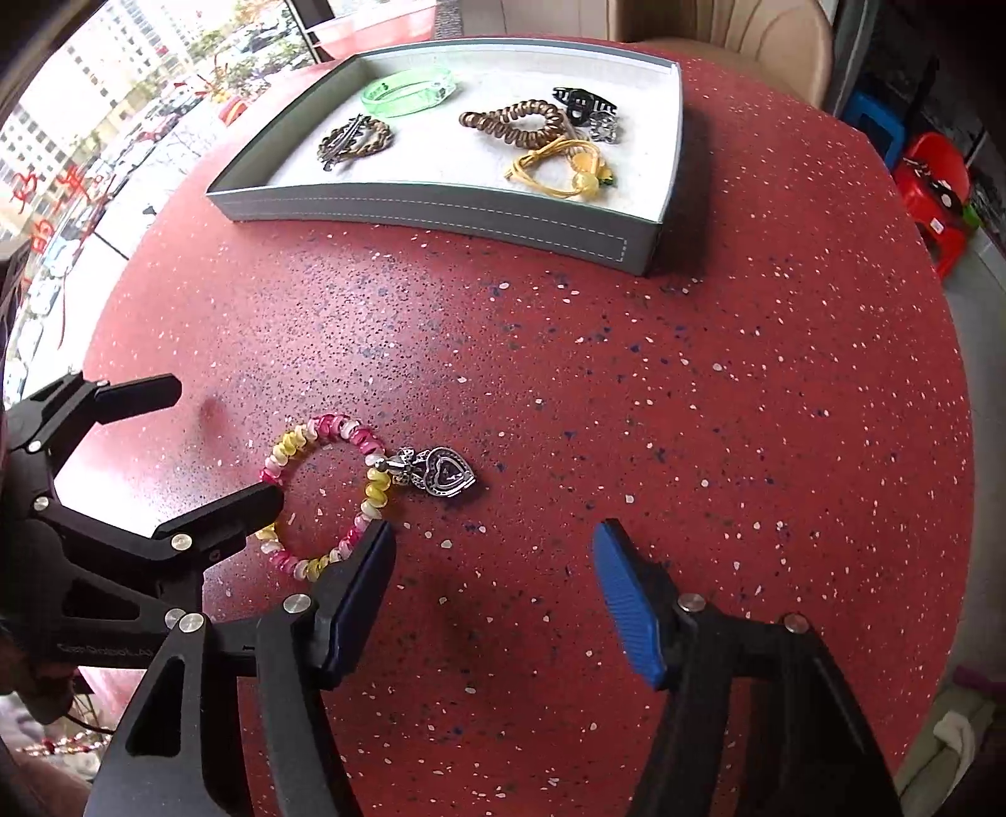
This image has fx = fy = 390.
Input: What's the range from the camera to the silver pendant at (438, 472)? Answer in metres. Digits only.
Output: 0.141
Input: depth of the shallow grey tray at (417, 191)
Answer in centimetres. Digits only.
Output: 14.7
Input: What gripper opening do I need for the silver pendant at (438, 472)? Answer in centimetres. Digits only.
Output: 1.6
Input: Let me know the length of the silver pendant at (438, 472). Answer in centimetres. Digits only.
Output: 3.3
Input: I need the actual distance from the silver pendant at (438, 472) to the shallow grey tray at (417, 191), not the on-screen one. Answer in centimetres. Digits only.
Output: 12.3
